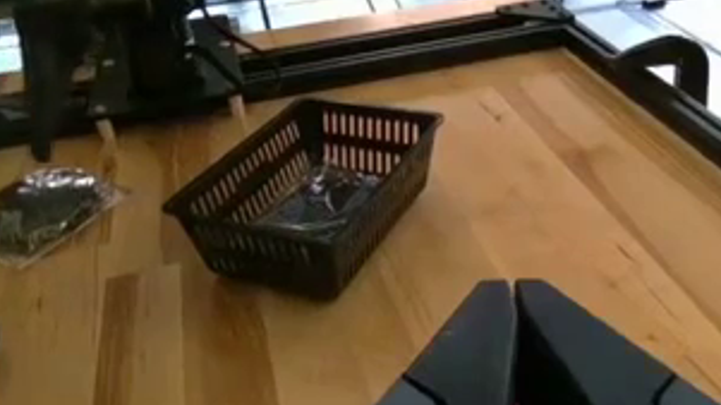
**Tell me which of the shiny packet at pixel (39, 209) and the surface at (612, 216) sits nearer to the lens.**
The surface at (612, 216).

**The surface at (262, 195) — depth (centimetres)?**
51.3 centimetres.

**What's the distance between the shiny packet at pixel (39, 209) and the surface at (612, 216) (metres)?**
0.383 metres.

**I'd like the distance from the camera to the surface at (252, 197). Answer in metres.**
0.507 metres.

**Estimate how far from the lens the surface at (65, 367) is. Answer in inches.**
16.8 inches.

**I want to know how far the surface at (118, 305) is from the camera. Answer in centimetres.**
46.4 centimetres.

